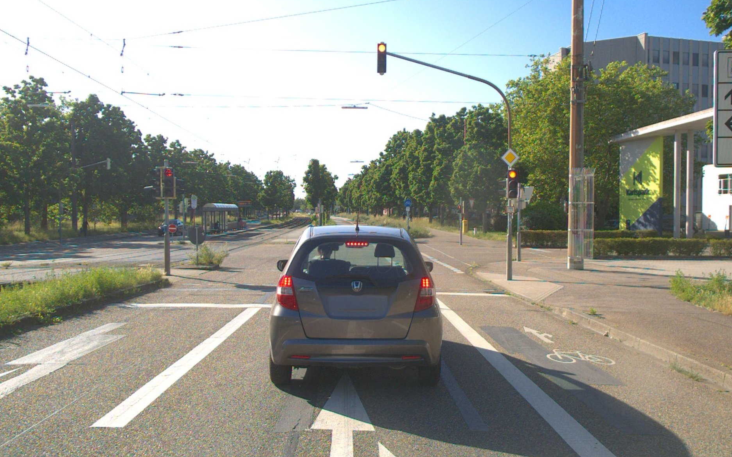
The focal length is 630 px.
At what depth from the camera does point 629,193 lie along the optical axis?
169 ft

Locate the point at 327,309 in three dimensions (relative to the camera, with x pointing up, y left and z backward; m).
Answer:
(-0.69, 0.35, -5.65)

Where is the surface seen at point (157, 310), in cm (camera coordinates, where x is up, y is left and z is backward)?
(-141, 373, -1136)

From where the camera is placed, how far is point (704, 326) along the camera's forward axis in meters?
9.67

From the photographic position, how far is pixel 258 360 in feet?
23.8

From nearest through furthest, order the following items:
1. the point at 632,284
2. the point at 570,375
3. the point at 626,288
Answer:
1. the point at 570,375
2. the point at 626,288
3. the point at 632,284

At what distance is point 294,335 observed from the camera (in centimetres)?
572

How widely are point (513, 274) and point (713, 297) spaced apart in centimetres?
841

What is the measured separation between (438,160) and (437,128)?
39.5 feet

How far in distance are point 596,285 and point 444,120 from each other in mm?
63569

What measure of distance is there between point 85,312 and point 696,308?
1114 centimetres

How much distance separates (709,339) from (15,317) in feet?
31.5

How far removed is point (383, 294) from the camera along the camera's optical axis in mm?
5714

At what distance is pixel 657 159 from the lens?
48424mm

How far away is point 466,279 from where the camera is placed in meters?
19.4

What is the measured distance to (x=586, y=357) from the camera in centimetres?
771

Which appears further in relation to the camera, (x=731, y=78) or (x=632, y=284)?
(x=632, y=284)

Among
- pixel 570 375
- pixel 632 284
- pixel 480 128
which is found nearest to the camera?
pixel 570 375

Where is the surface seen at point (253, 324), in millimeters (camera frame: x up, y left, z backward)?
(-1425, 1753, -9852)

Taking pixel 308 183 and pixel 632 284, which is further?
pixel 308 183

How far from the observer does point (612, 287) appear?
15.7 meters

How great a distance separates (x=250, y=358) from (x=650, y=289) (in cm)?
1136

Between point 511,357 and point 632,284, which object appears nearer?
point 511,357
